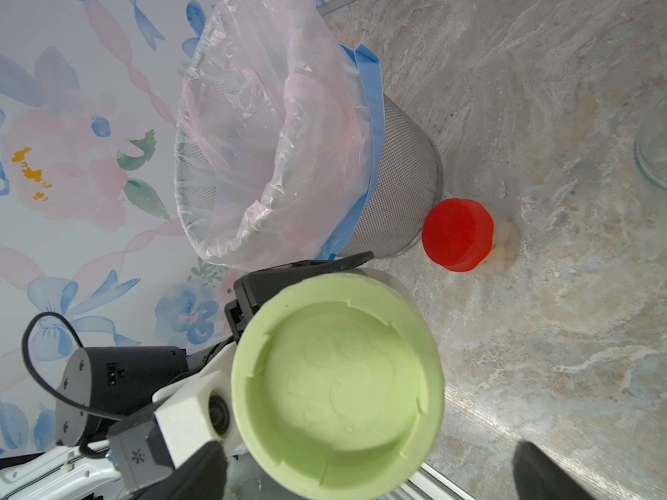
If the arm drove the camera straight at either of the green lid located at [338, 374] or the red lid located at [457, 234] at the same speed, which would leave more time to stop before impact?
the red lid
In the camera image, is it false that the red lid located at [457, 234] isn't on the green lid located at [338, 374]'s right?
yes
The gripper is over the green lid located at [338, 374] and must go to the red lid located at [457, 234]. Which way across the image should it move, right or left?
right
